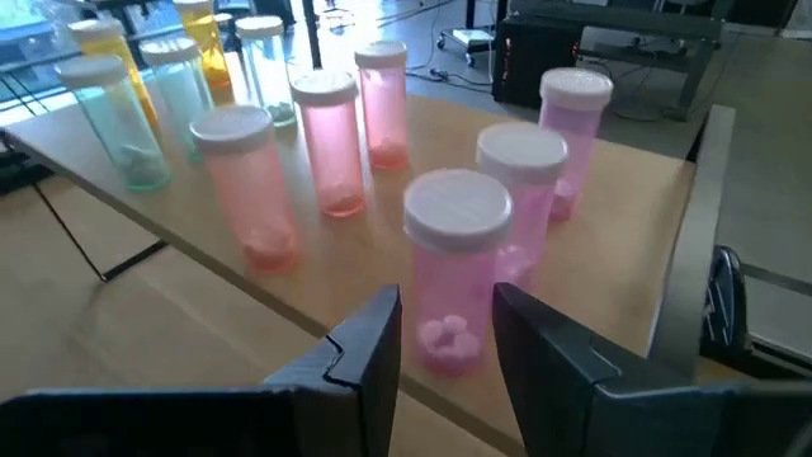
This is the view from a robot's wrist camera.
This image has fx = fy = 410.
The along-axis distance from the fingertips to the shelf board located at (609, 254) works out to 0.066 m.
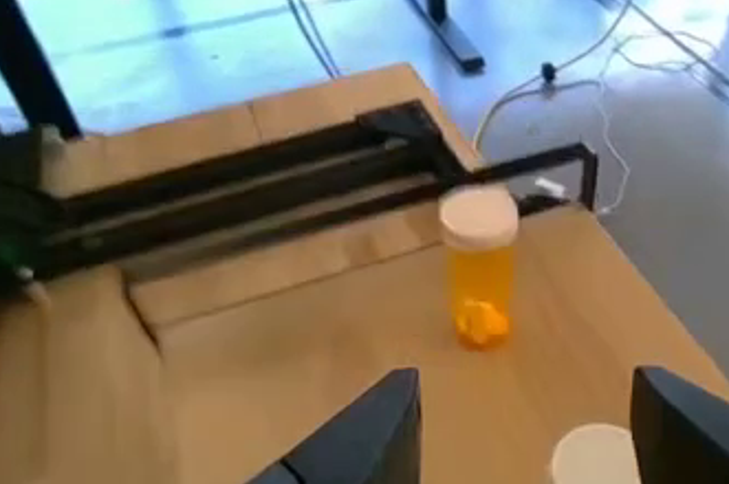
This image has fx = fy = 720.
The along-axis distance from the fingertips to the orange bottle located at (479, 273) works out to 0.141 m.
